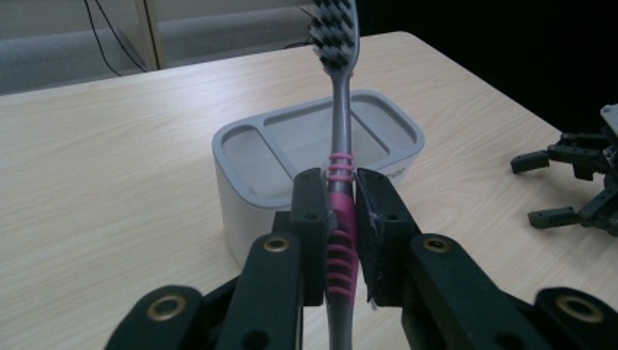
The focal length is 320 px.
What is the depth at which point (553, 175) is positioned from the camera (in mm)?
418

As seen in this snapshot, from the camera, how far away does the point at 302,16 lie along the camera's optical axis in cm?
190.3

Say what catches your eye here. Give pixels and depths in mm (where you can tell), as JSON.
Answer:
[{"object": "toothbrush", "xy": [340, 146]}, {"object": "box", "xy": [306, 156], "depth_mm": 277}]

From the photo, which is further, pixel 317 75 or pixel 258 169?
pixel 317 75

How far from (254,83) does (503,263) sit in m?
0.372

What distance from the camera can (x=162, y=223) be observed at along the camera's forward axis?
28.1 cm

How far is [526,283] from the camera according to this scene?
0.989 feet

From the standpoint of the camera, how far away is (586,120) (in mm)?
1000

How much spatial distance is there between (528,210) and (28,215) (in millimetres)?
505

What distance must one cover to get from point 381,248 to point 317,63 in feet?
1.563

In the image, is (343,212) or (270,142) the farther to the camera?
(270,142)

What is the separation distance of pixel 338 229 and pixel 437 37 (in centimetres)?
144.2

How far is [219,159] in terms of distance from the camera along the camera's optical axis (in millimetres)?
192

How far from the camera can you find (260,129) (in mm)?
216

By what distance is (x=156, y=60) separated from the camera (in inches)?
56.45

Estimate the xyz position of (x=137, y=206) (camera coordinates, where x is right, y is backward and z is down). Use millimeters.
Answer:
(-157, -288, 28)

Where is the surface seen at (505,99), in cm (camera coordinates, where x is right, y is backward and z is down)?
(33.3, -53.4, -12.8)

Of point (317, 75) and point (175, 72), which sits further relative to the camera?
point (317, 75)
